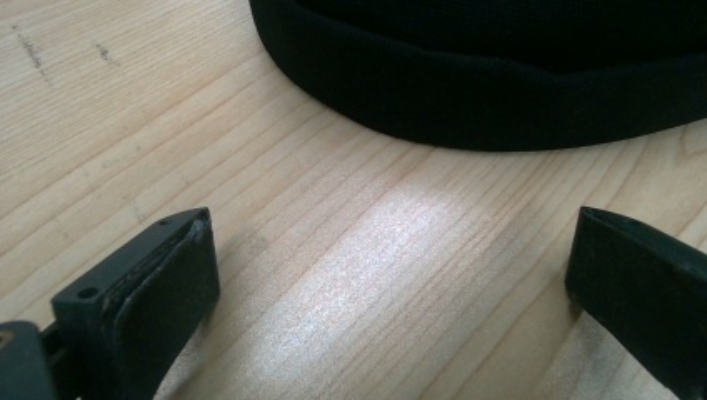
point (275, 175) distance from lens (cm): 12.8
point (414, 97) distance from lens (cm): 12.3
depth reading for point (110, 189) (cm): 12.6
depth reading for point (591, 184) (cm): 12.5
